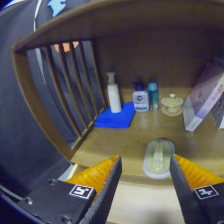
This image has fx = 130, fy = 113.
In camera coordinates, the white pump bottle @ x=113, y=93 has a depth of 50.2 cm.
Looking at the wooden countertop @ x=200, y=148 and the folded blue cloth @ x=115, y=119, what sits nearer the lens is the wooden countertop.
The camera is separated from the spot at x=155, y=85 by 42.9 cm.
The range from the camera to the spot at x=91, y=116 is 49.7 cm.
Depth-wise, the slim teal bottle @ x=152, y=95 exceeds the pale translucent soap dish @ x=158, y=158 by 20.6 cm.
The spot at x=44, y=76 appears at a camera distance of 101.1 cm.
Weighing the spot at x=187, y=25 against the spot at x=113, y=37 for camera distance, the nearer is the spot at x=187, y=25.
